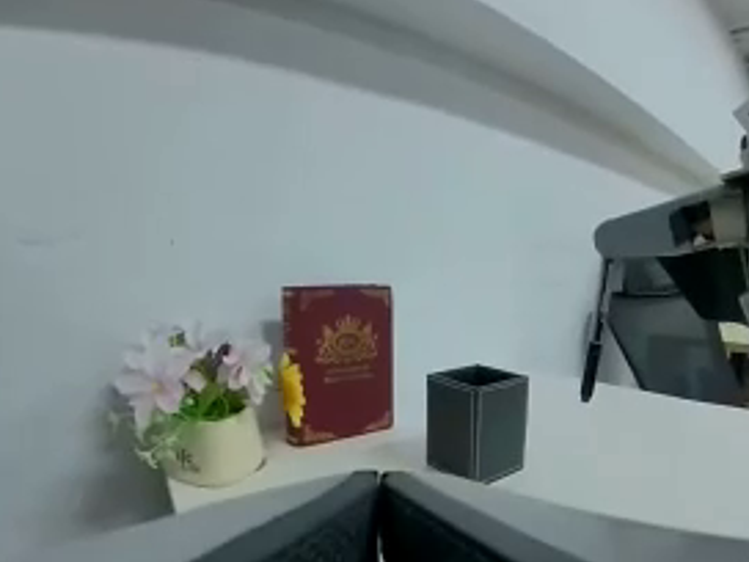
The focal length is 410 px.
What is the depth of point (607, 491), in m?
0.39
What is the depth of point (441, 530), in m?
0.08
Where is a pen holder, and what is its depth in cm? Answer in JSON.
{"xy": [475, 417], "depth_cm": 42.6}
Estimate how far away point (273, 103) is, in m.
0.61
